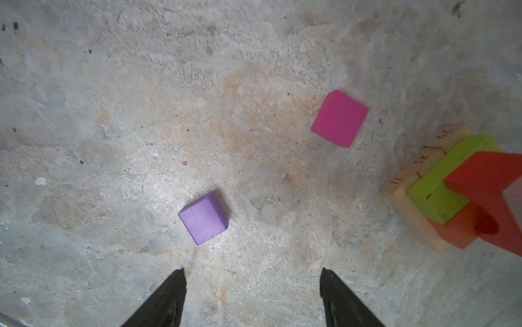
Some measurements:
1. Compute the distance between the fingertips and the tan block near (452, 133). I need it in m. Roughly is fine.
About 0.19 meters straight-line.
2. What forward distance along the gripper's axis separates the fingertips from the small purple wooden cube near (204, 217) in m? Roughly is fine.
Roughly 0.06 meters.
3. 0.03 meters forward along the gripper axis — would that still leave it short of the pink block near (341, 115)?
yes
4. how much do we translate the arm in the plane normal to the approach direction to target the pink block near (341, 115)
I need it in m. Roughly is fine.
Go 0.07 meters right and 0.06 meters up.
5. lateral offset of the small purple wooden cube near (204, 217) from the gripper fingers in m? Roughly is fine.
From here, 0.04 meters left.
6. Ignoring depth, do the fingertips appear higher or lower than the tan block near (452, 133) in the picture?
The fingertips are lower in the picture.
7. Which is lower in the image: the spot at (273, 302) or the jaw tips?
The spot at (273, 302) is lower in the image.
